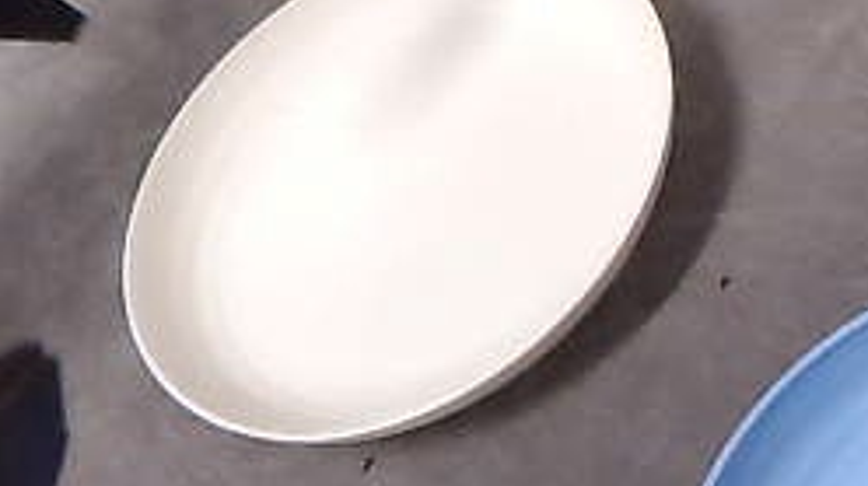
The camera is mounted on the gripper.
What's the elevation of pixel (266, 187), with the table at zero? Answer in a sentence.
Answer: It's 0.0 in up.
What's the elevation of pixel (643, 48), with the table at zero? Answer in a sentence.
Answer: Its height is 0.8 in.
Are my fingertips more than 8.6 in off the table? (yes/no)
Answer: Yes
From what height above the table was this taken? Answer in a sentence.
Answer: It's 15.5 in up.
